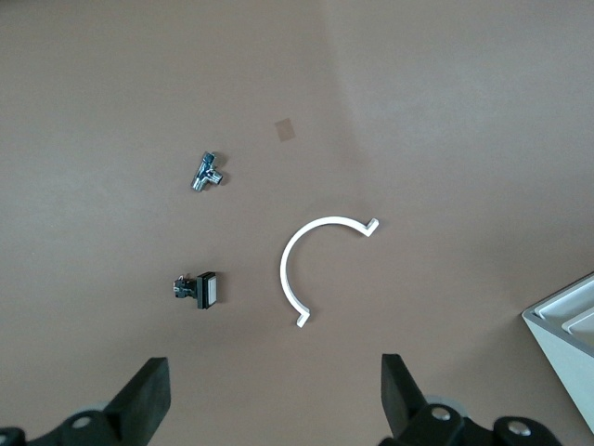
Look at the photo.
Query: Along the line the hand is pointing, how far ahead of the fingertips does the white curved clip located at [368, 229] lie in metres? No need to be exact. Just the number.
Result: 0.37
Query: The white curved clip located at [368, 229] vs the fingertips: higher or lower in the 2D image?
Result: higher
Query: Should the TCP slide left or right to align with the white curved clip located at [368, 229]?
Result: right
